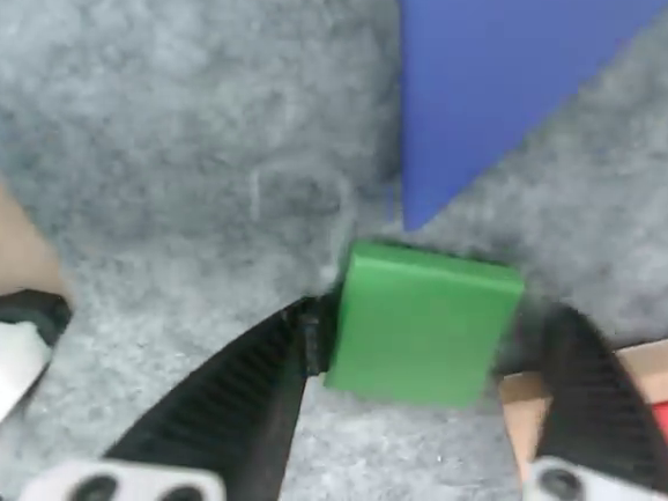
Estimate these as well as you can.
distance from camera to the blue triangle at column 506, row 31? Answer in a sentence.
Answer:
Looking through the camera, the blue triangle at column 506, row 31 is about 79 mm away.
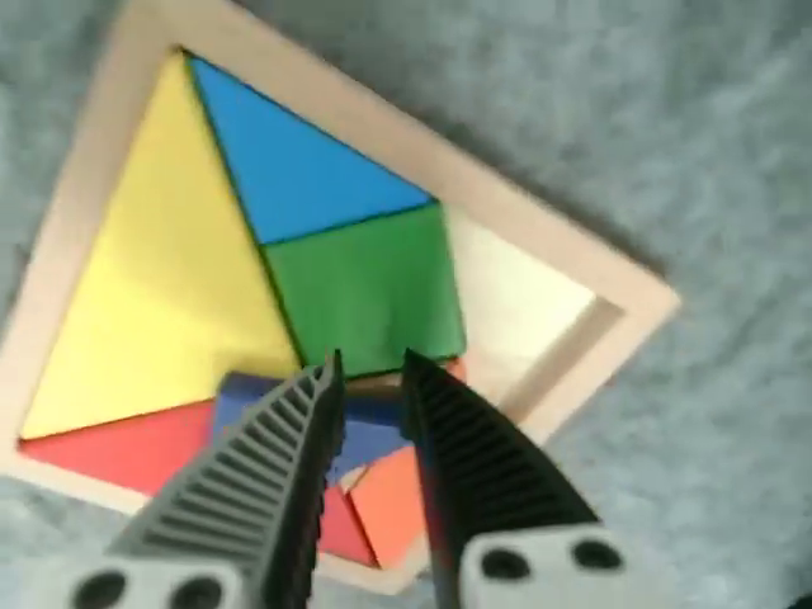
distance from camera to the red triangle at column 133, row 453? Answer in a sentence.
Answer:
Looking through the camera, the red triangle at column 133, row 453 is about 149 mm away.
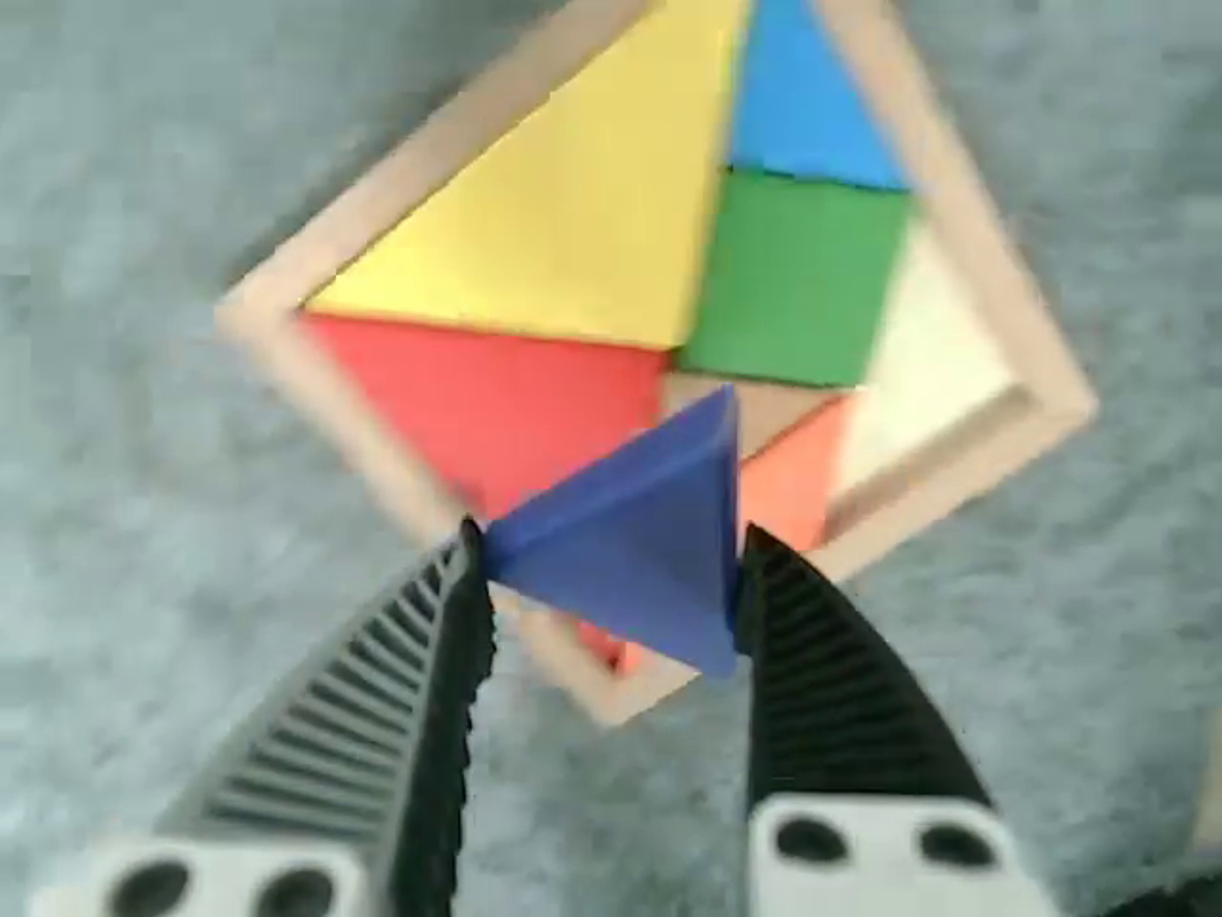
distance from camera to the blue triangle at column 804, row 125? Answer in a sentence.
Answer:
Looking through the camera, the blue triangle at column 804, row 125 is about 155 mm away.
